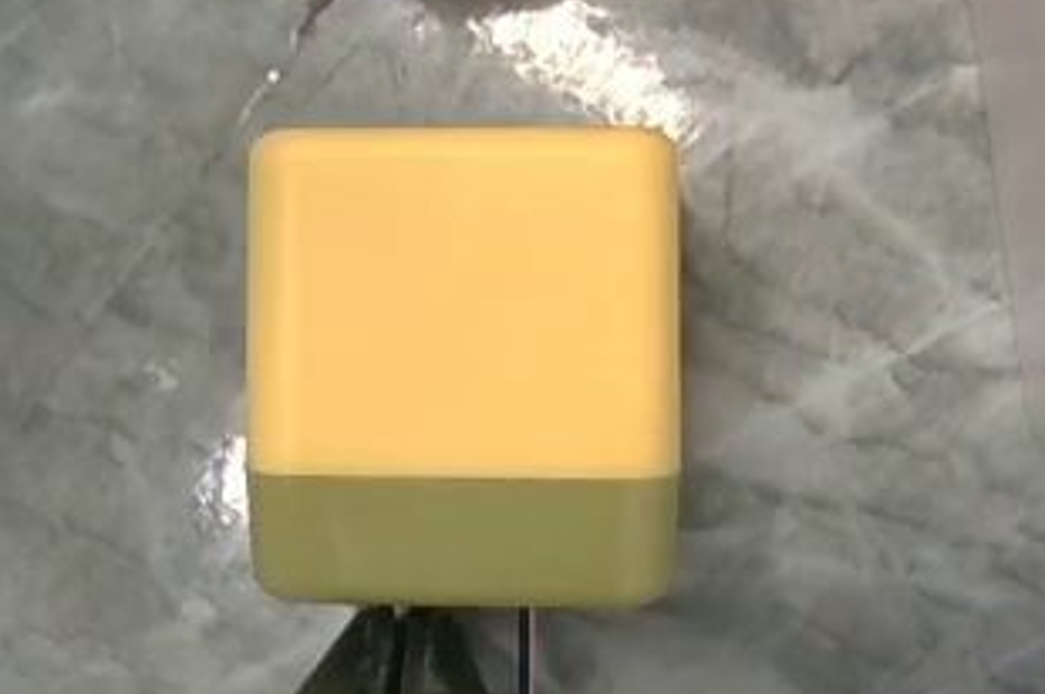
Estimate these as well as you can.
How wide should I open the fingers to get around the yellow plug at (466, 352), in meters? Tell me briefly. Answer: Around 0.040 metres, I'd say.
